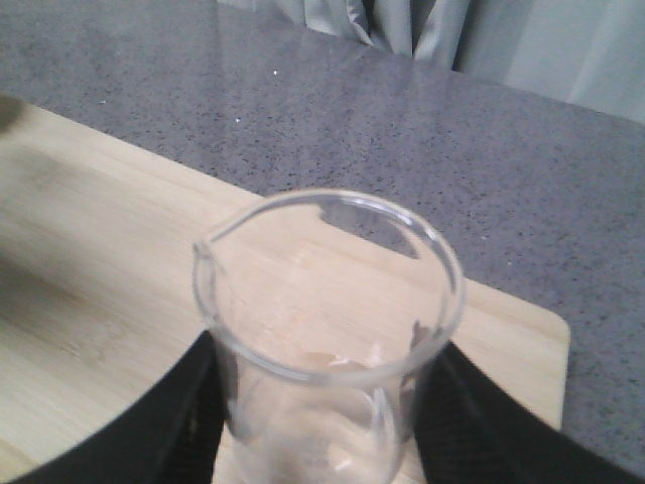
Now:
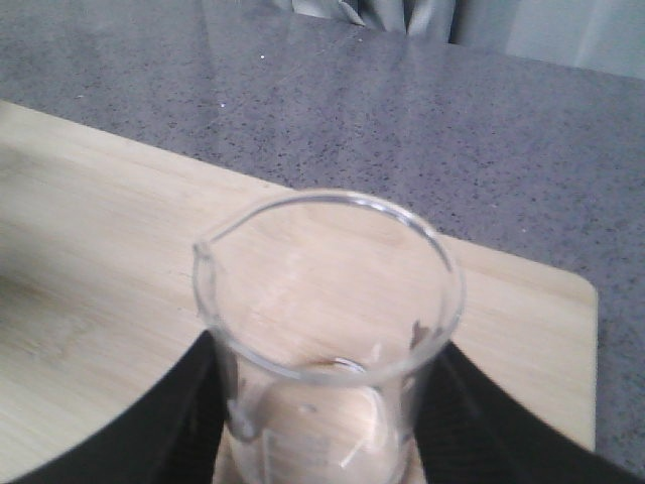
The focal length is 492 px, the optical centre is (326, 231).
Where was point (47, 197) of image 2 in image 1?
[80, 206]
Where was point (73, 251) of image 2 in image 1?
[106, 261]
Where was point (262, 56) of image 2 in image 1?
[275, 72]
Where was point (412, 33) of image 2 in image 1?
[418, 57]
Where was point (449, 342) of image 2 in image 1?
on the gripper
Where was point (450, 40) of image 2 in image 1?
[454, 68]
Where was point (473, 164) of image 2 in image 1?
[467, 196]
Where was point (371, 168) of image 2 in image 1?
[374, 193]
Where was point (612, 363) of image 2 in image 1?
[577, 392]
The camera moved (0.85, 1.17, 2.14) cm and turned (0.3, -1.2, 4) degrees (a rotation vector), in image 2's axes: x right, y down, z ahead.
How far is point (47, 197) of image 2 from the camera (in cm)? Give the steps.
Same point in image 1: (80, 206)
Lens distortion: small
With the camera's turn undone = (80, 206) rotated by (-0.3, 1.2, -4) degrees = (92, 226)
Shift in x = 92 - 47 = 45 px
Pixels from centre = 92 - 326 = -234 px
Depth = (focal length * move right - pixels from centre * move ahead) / shift = (492 * 0.85 - (-234) * 2.14) / 45 = (418.2 - (-500.76)) / 45 = 918.96 / 45 = 20.4 cm
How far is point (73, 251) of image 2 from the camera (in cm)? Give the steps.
Same point in image 1: (106, 261)
Lens distortion: small
With the camera's turn undone = (106, 261) rotated by (-0.3, 1.2, -4) degrees = (121, 278)
Shift in x = 121 - 73 = 48 px
Pixels from centre = 121 - 326 = -205 px
Depth = (focal length * move right - pixels from centre * move ahead) / shift = (492 * 0.85 - (-205) * 2.14) / 48 = (418.2 - (-438.7)) / 48 = 856.9 / 48 = 17.9 cm
